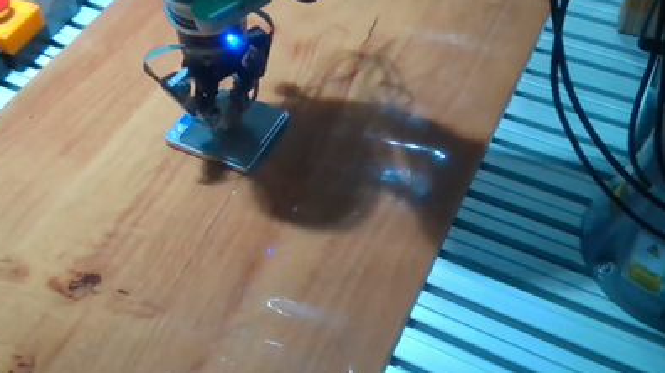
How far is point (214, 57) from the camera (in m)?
0.830
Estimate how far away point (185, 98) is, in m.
0.868
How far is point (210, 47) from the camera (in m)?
0.818
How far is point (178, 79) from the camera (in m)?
0.857
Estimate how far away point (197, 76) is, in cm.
86.1
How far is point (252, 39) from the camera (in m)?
0.896
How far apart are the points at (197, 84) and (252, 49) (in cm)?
7.6
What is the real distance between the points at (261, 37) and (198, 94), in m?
0.100
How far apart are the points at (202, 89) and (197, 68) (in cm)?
4.8
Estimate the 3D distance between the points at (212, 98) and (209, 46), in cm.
10.0
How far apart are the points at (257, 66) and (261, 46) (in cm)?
2.8
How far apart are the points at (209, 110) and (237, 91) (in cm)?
5.6
